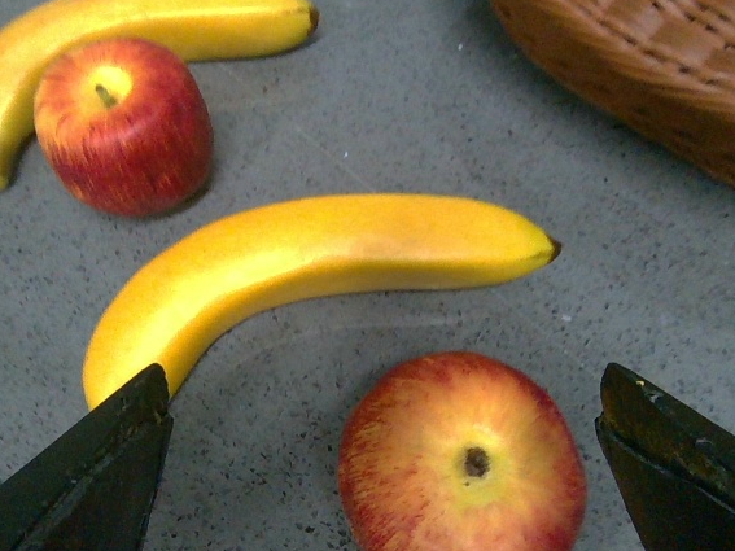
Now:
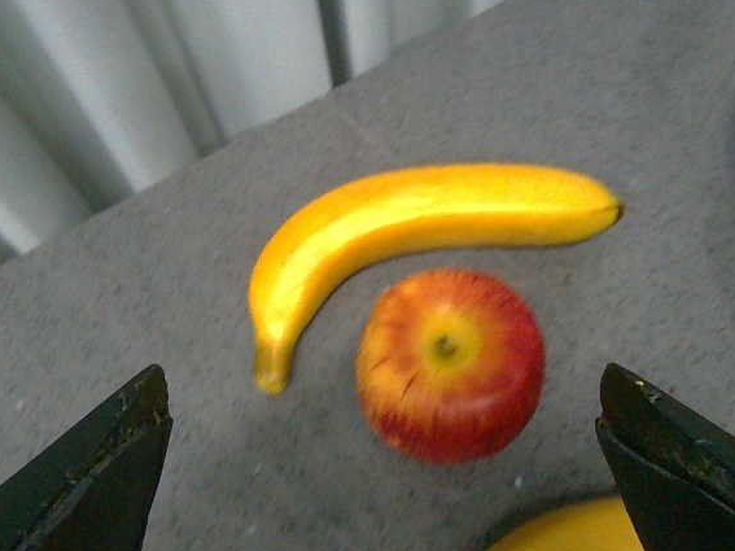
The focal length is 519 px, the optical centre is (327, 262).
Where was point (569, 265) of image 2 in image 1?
[280, 70]
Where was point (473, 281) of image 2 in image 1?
[134, 43]
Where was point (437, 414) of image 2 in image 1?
[84, 142]
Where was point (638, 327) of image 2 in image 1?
[328, 113]
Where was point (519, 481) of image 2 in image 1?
hidden
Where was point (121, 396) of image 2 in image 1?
on the gripper
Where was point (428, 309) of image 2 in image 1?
[89, 64]
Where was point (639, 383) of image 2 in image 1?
on the gripper
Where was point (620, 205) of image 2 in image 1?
[312, 9]
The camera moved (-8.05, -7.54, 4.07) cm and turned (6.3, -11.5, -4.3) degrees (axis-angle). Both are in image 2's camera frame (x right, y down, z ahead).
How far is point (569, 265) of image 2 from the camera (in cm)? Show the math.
In image 1: (280, 70)
Lens distortion: small
Corrected for the turn = (280, 70) rotated by (-6.3, 11.5, 4.3) degrees = (396, 133)
Disparity in x = 396 - 569 = -173 px
Pixels from centre = 396 - 327 = 69 px
Depth = (focal length * move right - pixels from centre * move ahead) / disparity = (519 * (-8.05) - 69 * 4.07) / (-173) = (-4177.95 - 280.83) / (-173) = -4458.78 / (-173) = 25.8 cm
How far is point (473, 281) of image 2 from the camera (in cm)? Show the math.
In image 1: (134, 43)
Lens distortion: small
Corrected for the turn = (134, 43) rotated by (-6.3, 11.5, 4.3) degrees = (264, 107)
Disparity in x = 264 - 473 = -209 px
Pixels from centre = 264 - 327 = -63 px
Depth = (focal length * move right - pixels from centre * move ahead) / disparity = (519 * (-8.05) - (-63) * 4.07) / (-209) = (-4177.95 - (-256.41)) / (-209) = -3921.54 / (-209) = 18.8 cm
